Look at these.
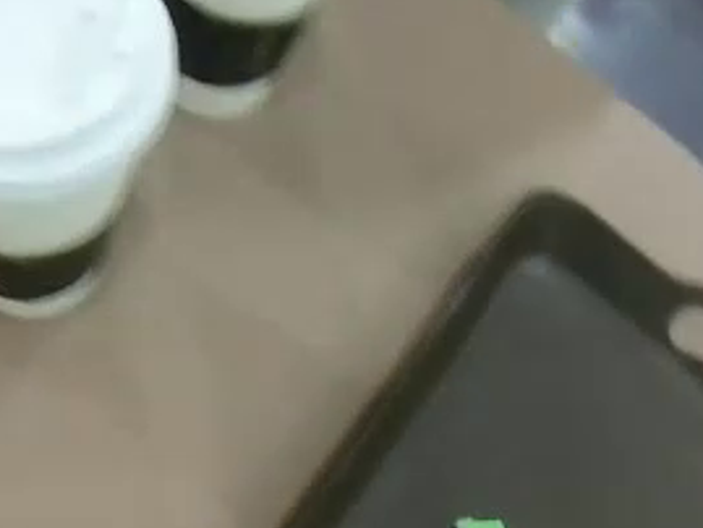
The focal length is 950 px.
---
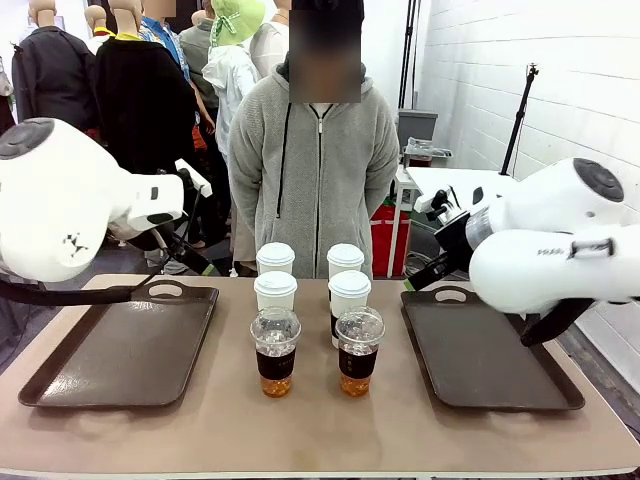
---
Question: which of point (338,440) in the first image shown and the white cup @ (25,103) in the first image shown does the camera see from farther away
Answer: It would be point (338,440) in the first image shown.

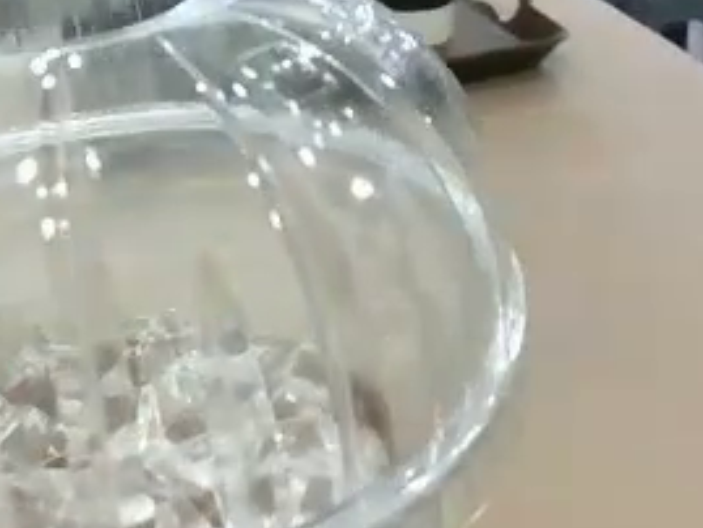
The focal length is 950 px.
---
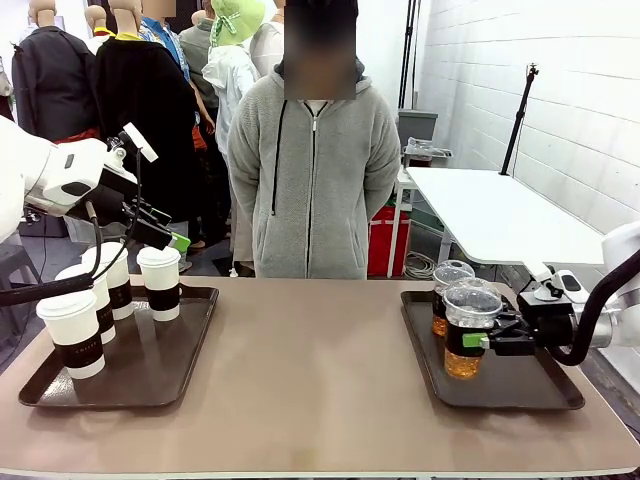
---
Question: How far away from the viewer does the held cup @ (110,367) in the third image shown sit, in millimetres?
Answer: Estimated at 93 mm.

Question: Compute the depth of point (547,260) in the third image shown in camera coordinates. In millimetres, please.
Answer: Estimated at 506 mm.

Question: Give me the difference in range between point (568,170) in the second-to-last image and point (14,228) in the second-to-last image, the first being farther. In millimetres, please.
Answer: I'd say 491 mm.

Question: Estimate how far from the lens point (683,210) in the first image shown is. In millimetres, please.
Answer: 506 mm.

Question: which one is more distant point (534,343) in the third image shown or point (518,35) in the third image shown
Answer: point (518,35) in the third image shown

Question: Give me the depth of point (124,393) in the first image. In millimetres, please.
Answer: About 384 mm.

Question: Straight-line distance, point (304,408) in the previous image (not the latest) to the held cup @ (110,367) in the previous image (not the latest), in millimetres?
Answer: They're about 20 mm apart.

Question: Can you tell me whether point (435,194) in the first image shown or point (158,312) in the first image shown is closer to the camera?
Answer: That's point (158,312) in the first image shown.

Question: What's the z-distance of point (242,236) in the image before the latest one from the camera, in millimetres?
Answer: Somewhere near 97 mm.

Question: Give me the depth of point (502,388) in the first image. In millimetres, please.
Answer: About 433 mm.

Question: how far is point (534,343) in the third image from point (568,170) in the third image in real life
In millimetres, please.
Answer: Roughly 172 mm in a straight line.

